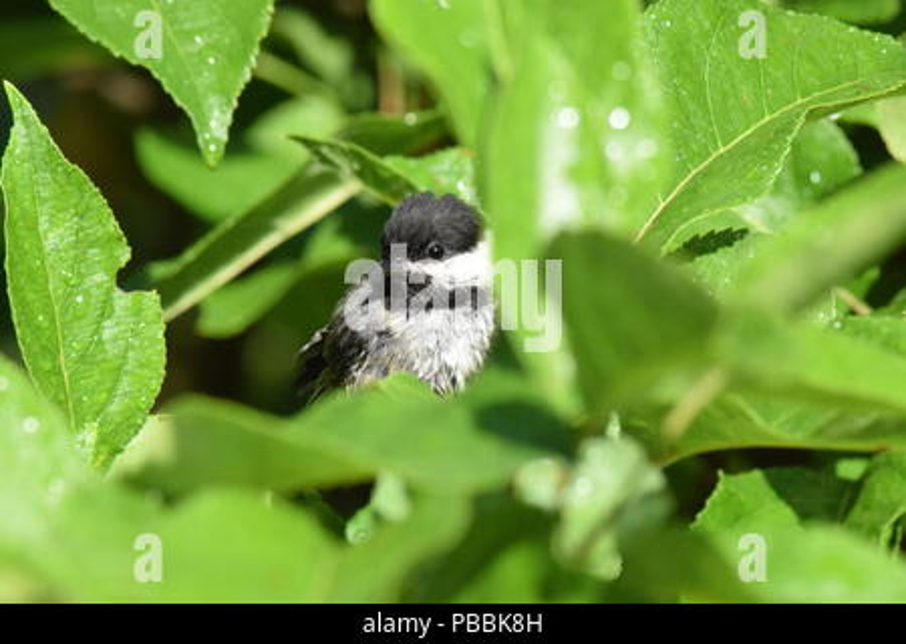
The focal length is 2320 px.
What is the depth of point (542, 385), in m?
0.251
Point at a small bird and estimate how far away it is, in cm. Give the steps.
Location: (411, 306)
Opposite edges: (311, 401), (480, 220)
Apparent size = sqrt((480 - 311)**2 + (401 - 220)**2) = 248 px
True size ~ 4.9 cm
Depth = focal length * true size / apparent size = 2320 * 4.9 / 248 = 45.8 cm
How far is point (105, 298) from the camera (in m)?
0.295
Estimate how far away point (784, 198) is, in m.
0.354
